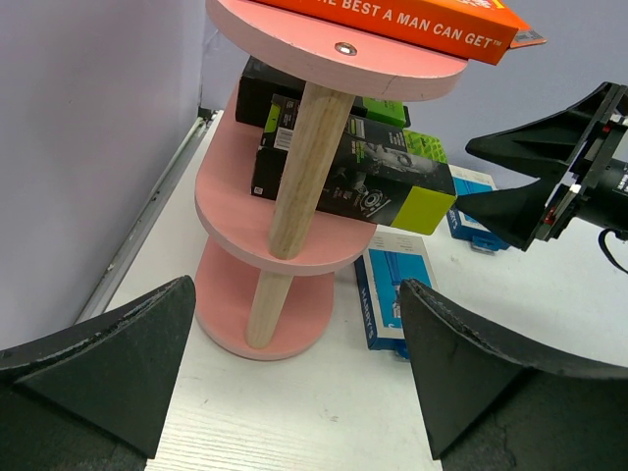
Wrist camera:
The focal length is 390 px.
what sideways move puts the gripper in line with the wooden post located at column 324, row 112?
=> 10 mm to the right
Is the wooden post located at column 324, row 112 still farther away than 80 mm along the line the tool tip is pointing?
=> Yes
